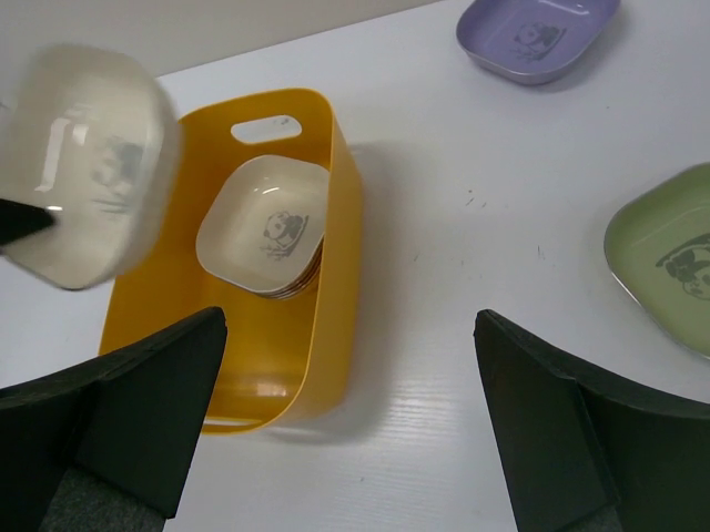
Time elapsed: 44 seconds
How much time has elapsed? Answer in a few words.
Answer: 44 seconds
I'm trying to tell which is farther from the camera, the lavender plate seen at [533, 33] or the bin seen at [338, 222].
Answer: The lavender plate.
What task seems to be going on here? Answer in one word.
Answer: Sorting
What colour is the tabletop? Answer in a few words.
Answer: White
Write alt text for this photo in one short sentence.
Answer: A gripper's view of panda-print dishes on a table, with some stacked in a yellow bin.
